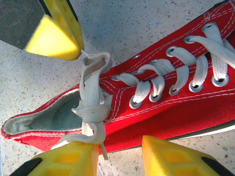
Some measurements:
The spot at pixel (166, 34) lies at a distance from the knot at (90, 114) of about 130 millimeters.
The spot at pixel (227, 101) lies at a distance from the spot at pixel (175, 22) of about 106 millimeters.
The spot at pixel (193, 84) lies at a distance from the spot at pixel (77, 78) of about 144 millimeters.
